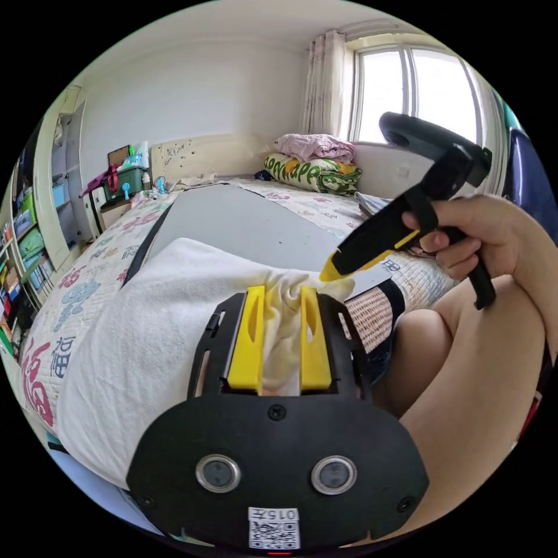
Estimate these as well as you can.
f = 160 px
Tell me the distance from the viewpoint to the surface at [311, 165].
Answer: Around 130.4 cm
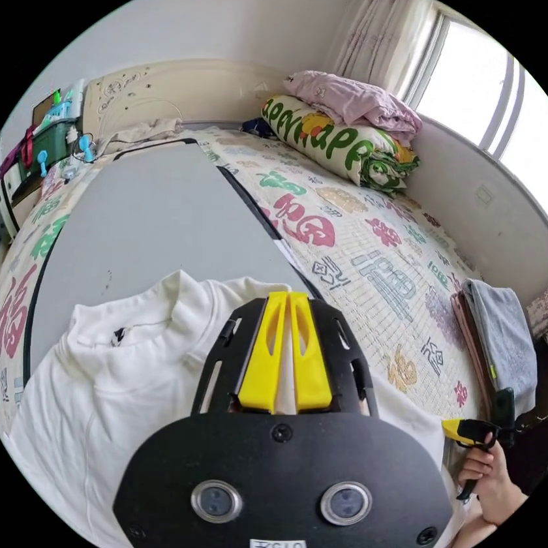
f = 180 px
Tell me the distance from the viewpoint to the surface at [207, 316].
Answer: Around 22.3 cm
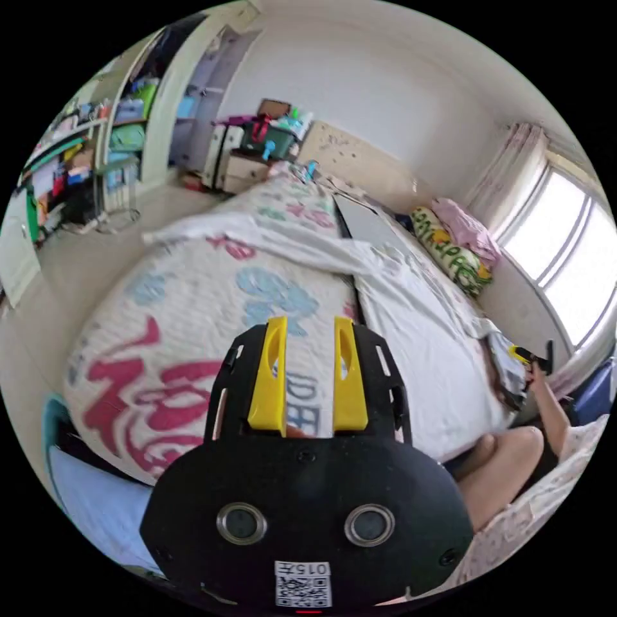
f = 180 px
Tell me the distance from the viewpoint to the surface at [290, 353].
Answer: Around 31.5 cm
